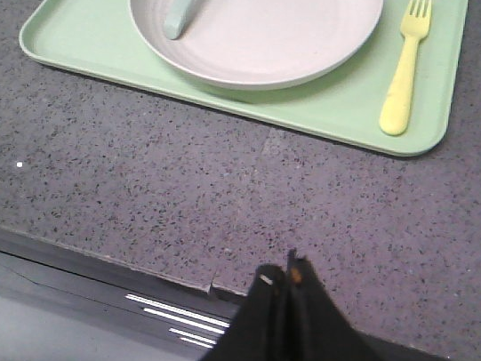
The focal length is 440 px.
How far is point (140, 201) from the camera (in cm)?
32.3
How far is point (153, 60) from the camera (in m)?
0.38
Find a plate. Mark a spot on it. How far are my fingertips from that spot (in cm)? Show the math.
Where the fingertips would meet: at (288, 297), depth ≈ 11.7 cm
Plate: at (265, 31), depth ≈ 39.9 cm
Ahead = object depth − fingertip depth = 39.9 − 11.7 = 28.2 cm
Right of the fingertips ≈ -1.4 cm
Down from the fingertips ≈ -16.4 cm
Straight-line distance = √(ahead² + right² + down²) = √(28.2² + (-1.4)² + (-16.4)²) = 32.7 cm
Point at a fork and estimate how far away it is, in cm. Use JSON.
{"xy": [415, 25], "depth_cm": 39.9}
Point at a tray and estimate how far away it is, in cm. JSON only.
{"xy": [81, 32], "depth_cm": 40.3}
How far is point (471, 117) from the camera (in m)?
0.35
